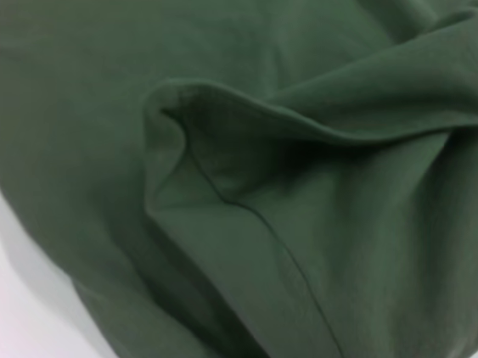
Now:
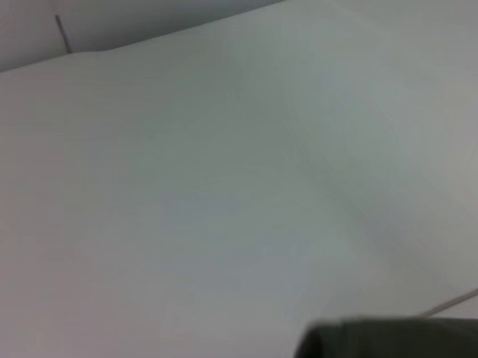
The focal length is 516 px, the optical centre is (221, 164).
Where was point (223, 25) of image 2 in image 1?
out of view
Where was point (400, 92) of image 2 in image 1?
out of view
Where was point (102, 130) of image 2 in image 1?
out of view
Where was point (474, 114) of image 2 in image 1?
out of view
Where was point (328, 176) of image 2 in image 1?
out of view
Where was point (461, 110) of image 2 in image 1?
out of view
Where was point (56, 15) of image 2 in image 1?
out of view
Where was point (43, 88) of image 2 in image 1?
out of view
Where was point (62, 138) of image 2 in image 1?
out of view
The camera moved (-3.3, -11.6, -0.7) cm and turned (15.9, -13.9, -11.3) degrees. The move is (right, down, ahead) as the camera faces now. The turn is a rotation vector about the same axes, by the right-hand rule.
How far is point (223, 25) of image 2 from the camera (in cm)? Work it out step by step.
Match in image 1: out of view, so can't triangulate
Depth by eye ≈ 76.9 cm
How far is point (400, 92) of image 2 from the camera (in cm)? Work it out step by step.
Match in image 1: out of view, so can't triangulate
Depth by eye ≈ 56.3 cm
